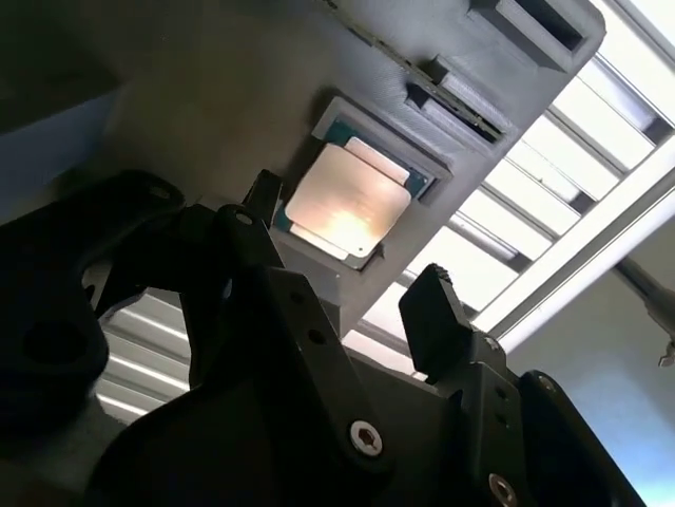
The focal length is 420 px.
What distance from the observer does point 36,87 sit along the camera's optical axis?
15.9cm

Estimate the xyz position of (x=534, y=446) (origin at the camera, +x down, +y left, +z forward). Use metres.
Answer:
(0.046, -0.047, 0.098)

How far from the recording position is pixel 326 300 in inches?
8.38

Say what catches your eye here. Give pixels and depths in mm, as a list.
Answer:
- cpu [343,200]: 169 mm

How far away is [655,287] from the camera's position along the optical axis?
39.2 centimetres

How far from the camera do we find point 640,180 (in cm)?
19.0

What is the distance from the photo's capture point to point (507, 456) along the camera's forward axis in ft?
0.243

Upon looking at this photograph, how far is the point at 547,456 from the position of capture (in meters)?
0.094

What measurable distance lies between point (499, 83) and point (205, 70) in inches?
4.41

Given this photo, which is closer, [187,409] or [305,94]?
[187,409]

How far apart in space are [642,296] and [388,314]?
0.316 meters

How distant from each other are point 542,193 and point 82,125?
0.191 meters

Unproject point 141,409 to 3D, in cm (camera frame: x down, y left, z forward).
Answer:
(10.2, 12.7, 27.0)

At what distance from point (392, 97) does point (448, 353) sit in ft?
0.325

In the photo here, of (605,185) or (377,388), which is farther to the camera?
(605,185)

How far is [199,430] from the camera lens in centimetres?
6.2

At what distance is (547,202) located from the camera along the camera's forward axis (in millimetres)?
196

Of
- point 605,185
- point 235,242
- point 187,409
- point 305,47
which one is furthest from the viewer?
point 605,185
